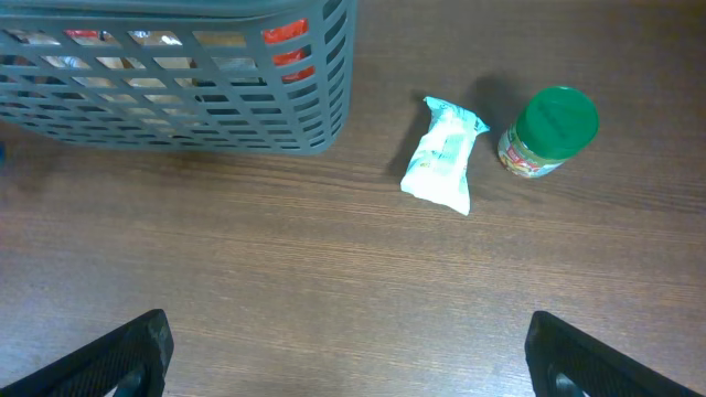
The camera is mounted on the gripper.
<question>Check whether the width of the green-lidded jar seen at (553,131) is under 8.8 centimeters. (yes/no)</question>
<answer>yes</answer>
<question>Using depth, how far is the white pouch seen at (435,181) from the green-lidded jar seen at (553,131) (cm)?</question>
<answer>11.6 centimeters</answer>
